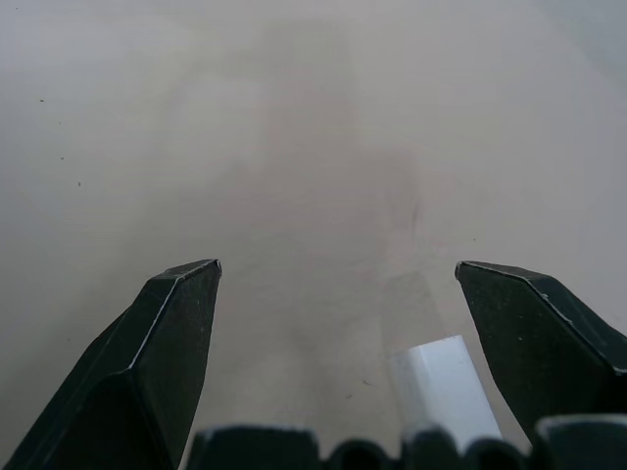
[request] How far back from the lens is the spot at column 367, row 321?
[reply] 0.143 m.
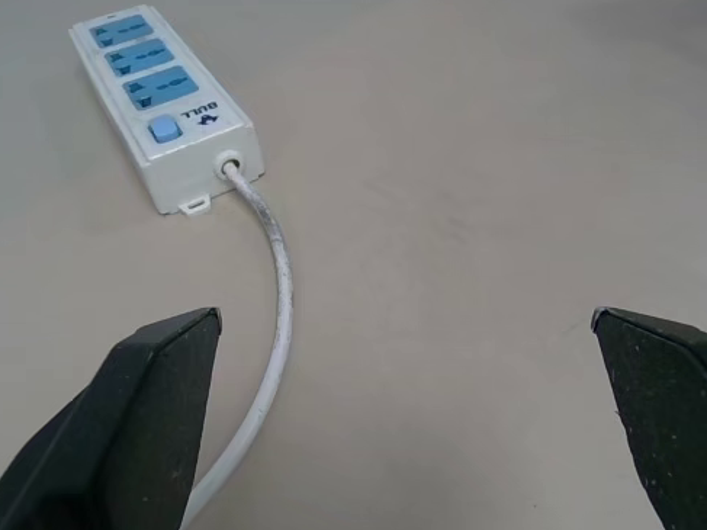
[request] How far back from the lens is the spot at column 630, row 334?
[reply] 0.091 m.
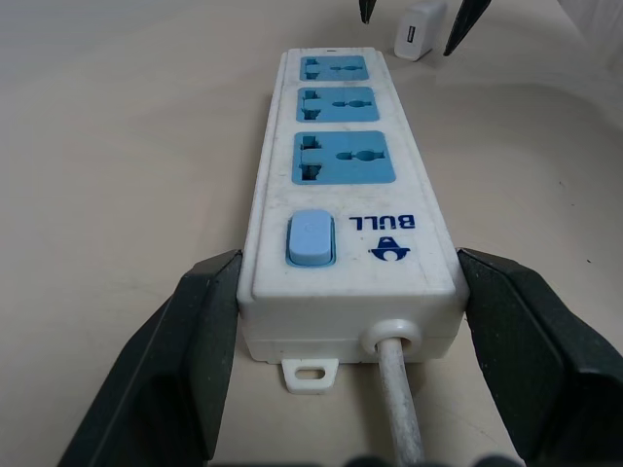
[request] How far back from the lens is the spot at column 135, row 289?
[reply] 0.125 m.
